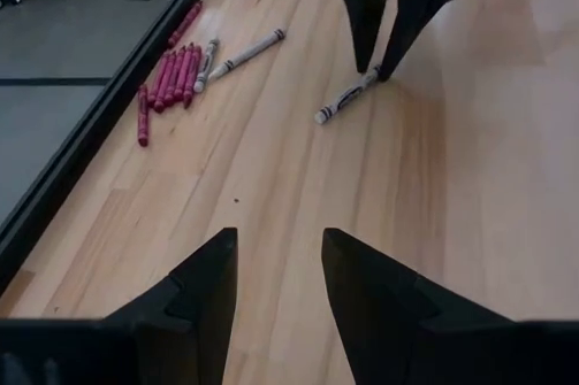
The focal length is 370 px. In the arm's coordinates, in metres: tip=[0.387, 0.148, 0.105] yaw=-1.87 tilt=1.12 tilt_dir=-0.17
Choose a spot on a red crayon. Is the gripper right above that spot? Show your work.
Red crayon: pixel (142, 90)
Spot straight below the gripper: (327, 360)
Offset right in the image ~ -0.140 m
Offset up in the image ~ 0.246 m
Image right, in the arm's axes = (cos(yaw), sin(yaw)) = (cos(-1.87), sin(-1.87)) = (-0.295, -0.956)
Image up, in the arm's axes = (-sin(yaw), cos(yaw)) = (0.956, -0.295)
Move = offset right * image right + offset up * image up = -0.140 * (-0.295, -0.956) + 0.246 * (0.956, -0.295) = (0.276, 0.061) m
New position = tip + move = (0.387, 0.148) + (0.276, 0.061) = (0.663, 0.209) m
Length of the move = sqrt(0.276**2 + 0.061**2) = 0.283 m
Lined up (within 0.02 m)? 0.283 >= 0.02, so no
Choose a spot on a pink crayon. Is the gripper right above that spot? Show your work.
Pink crayon: pixel (196, 9)
Spot straight below the gripper: (327, 360)
Offset right in the image ~ -0.099 m
Offset up in the image ~ 0.388 m
Image right, in the arm's axes = (cos(yaw), sin(yaw)) = (cos(-1.87), sin(-1.87)) = (-0.295, -0.956)
Image up, in the arm's axes = (-sin(yaw), cos(yaw)) = (0.956, -0.295)
Move = offset right * image right + offset up * image up = -0.099 * (-0.295, -0.956) + 0.388 * (0.956, -0.295) = (0.400, -0.020) m
New position = tip + move = (0.387, 0.148) + (0.400, -0.020) = (0.787, 0.128) m
Length of the move = sqrt(0.400**2 + (-0.020)**2) = 0.400 m
Lined up (within 0.02 m)? 0.400 >= 0.02, so no
